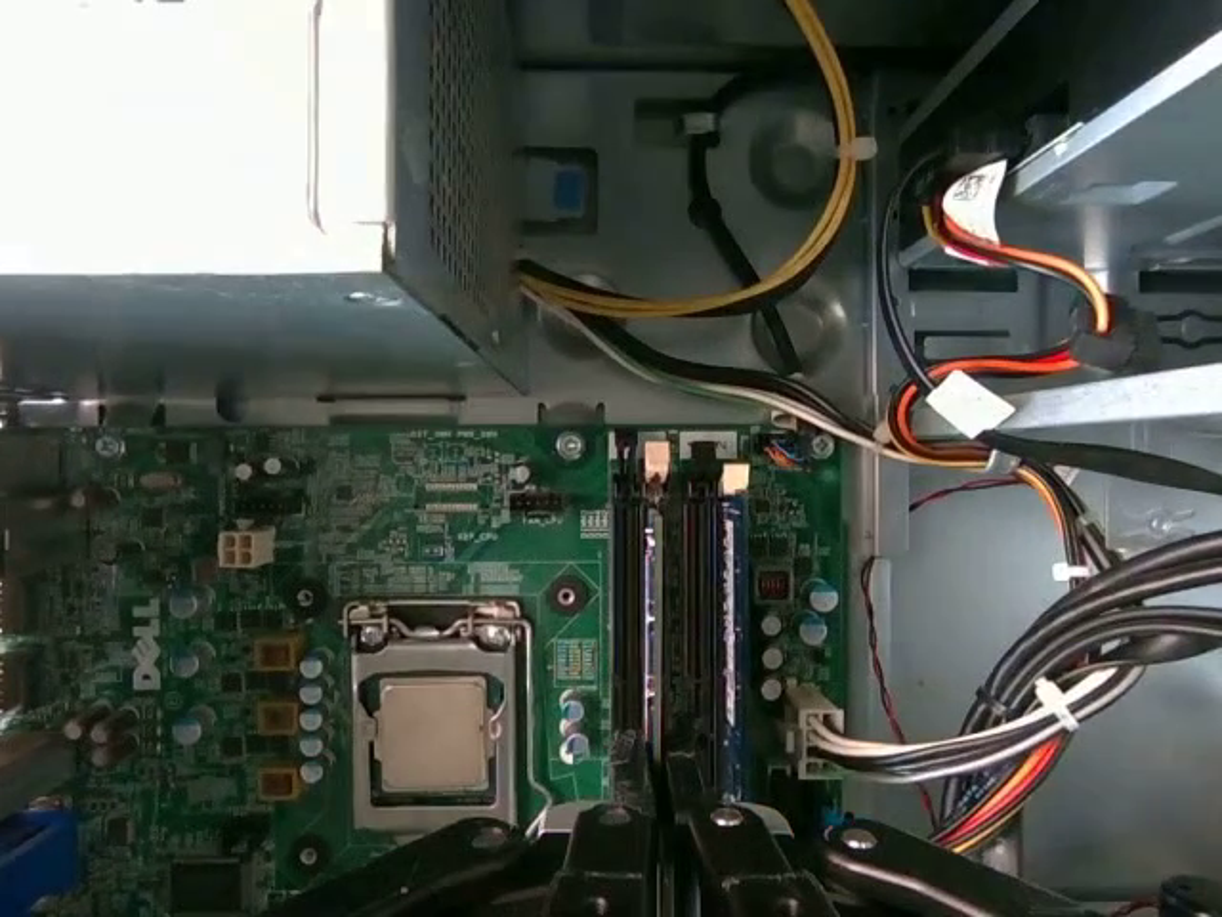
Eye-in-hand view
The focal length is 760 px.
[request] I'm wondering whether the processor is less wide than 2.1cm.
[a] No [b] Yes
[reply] [a]
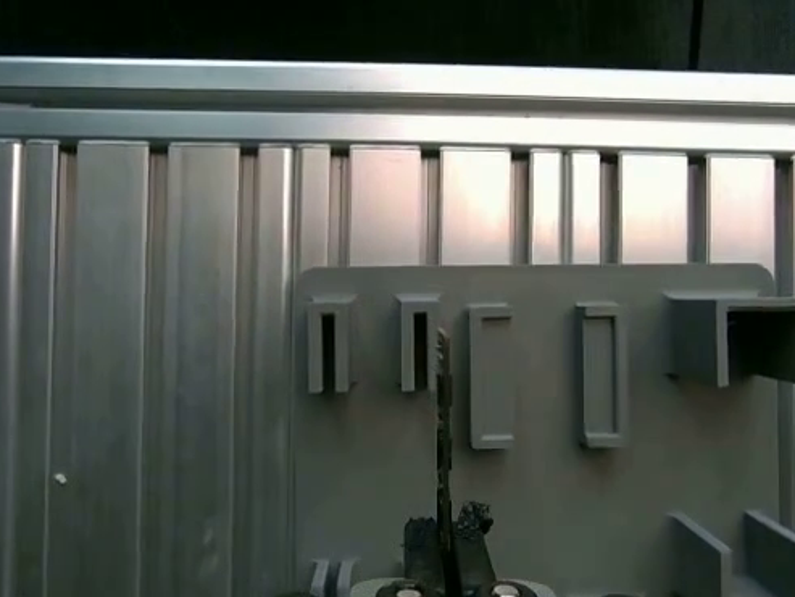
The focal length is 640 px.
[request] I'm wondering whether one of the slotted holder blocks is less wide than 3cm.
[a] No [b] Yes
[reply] [b]
